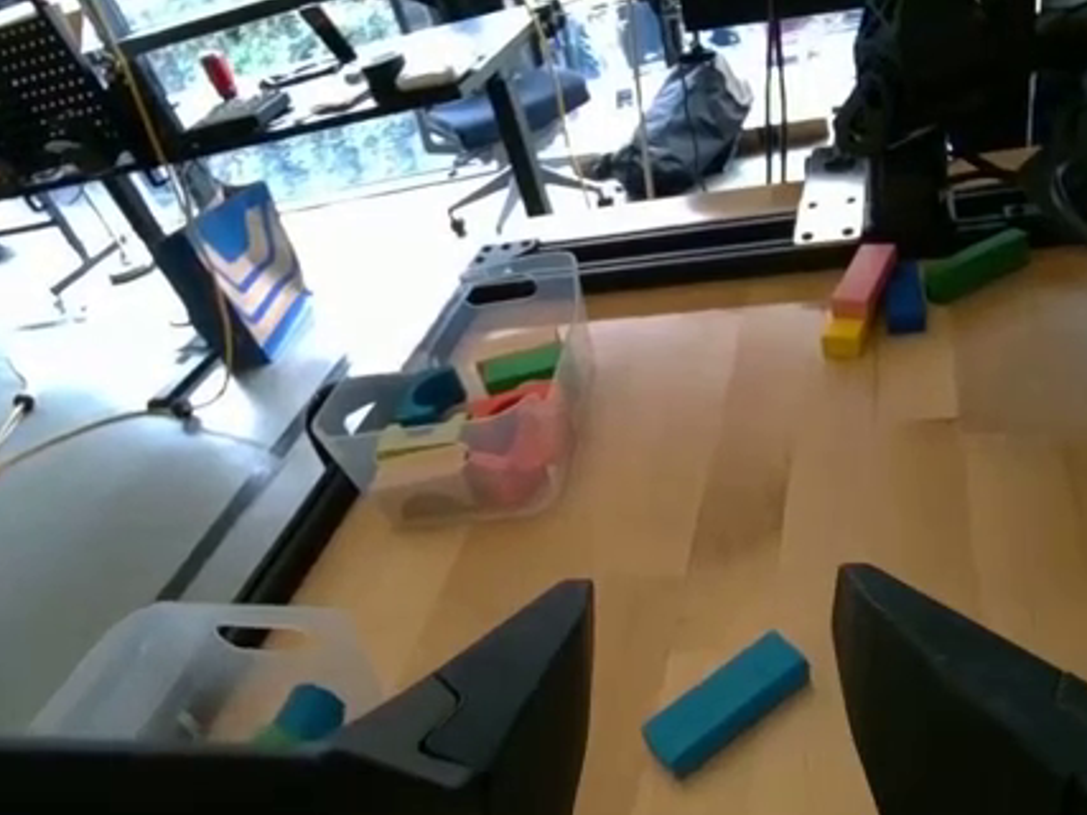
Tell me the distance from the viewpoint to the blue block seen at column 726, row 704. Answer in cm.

35cm

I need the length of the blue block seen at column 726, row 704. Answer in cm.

8cm

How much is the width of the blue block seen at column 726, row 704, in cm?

3cm

